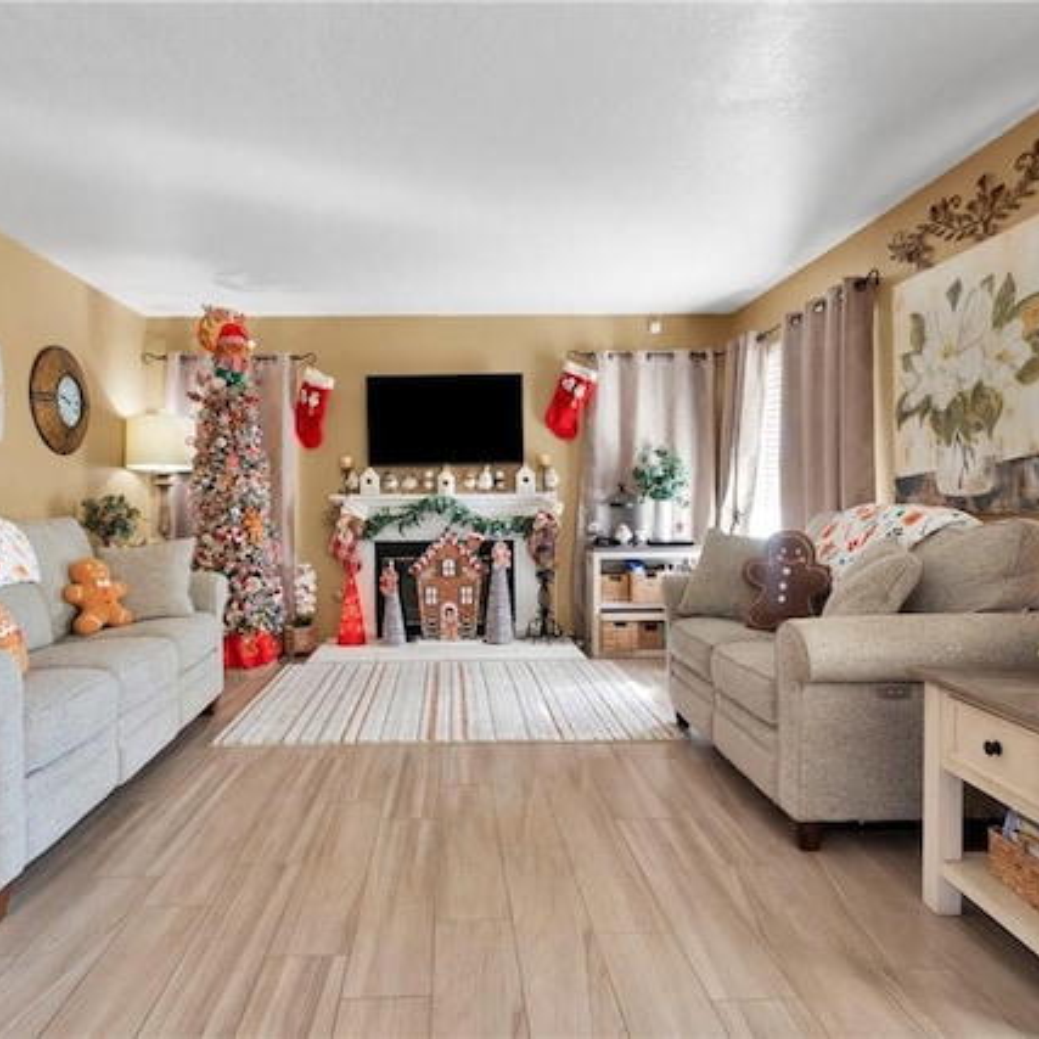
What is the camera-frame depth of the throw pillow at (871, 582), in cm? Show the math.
Edge pixels: (833, 579), (919, 579)
True span across the line of sight ~ 28.7 cm
Span in pixels = 919 - 833 = 86 px
Focal length ~ 710 px
Distance = focal length * true span / span in pixels = 710 * 28.7 / 86 = 236.9 cm
